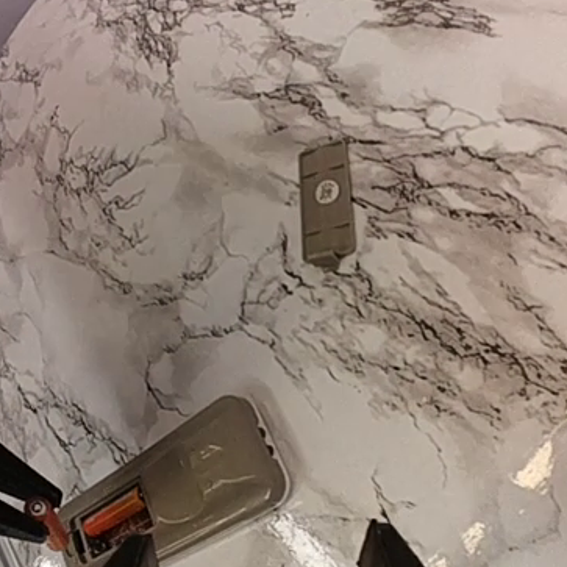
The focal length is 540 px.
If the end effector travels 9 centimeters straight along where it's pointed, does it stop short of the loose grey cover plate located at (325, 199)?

yes

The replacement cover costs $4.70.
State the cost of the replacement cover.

The replacement cover costs $4.70.

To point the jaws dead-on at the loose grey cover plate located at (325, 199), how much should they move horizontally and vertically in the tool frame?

3.2 centimeters right and 1.8 centimeters up in the gripper frame.

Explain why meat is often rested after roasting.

Resting lets the juices settle back through the meat, so less is lost when it is sliced.

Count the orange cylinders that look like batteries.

There are two orange cylinders that look like batteries.

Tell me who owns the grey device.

Can't tell from the photo.

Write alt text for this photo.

A grey device with an open compartment lies on a marble-patterned surface near a small detached cover, while a gripper holds an orange cylinder.

